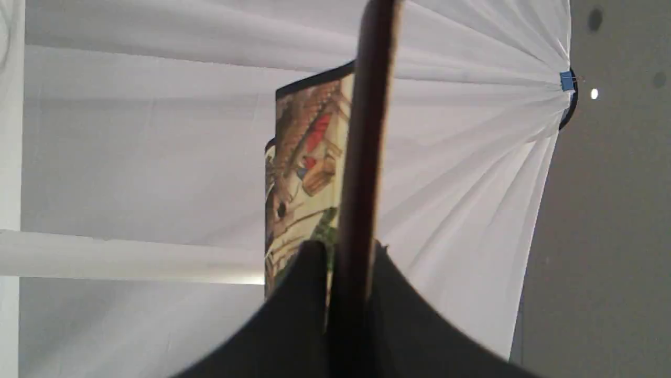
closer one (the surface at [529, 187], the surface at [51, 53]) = The surface at [51, 53]
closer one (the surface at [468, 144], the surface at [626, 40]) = The surface at [468, 144]
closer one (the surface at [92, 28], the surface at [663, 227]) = The surface at [92, 28]
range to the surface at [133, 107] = 1.16 m
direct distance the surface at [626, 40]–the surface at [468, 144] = 1.26 m
